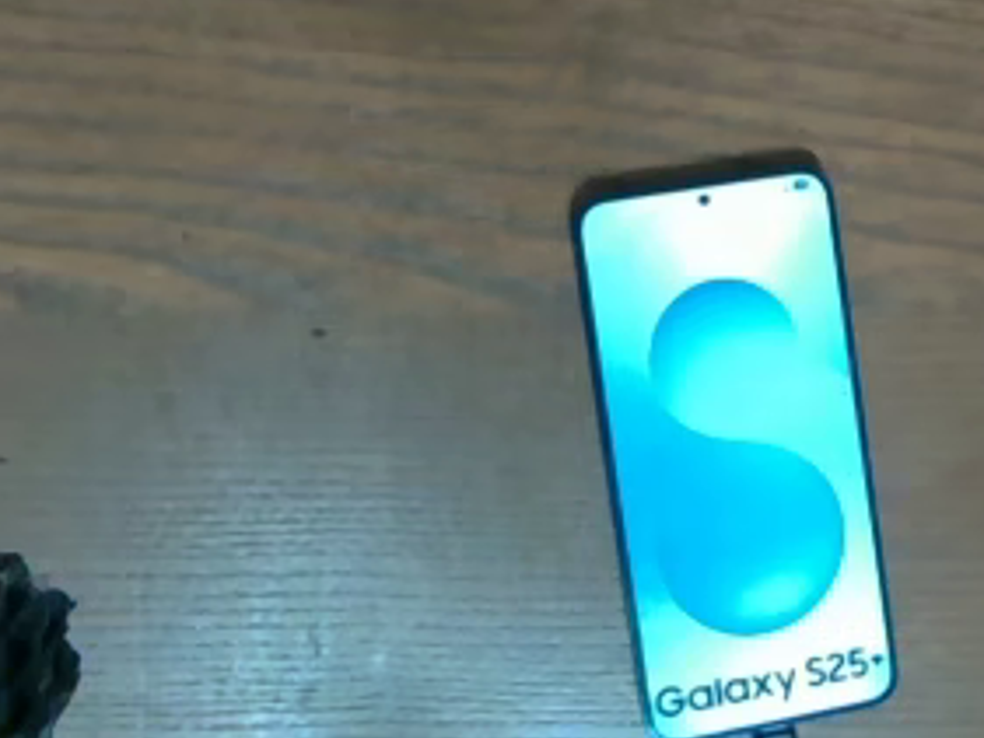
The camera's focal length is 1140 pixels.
Prompt: Actual length of the phone at (726,379), please. Answer in cm. Return JSON.
Response: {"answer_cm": 15.9}

Prompt: Does a 3 centimeters opening suffice to grasp the phone at (726,379) across its width? Return JSON.
Response: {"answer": false}

Prompt: I want to know how far the phone at (726,379) is from the camera. Answer in cm. Return JSON.
Response: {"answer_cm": 31.9}

